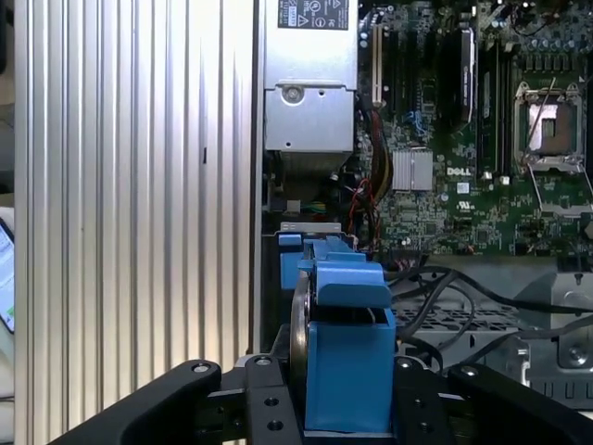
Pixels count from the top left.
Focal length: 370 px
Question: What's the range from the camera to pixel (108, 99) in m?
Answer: 0.421m

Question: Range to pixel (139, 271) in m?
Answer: 0.420m

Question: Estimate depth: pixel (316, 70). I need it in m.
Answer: 0.257m

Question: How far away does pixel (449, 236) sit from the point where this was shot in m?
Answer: 0.408m

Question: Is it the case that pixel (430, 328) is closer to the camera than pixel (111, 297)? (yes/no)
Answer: yes

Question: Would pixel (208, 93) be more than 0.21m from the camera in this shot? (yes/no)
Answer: yes

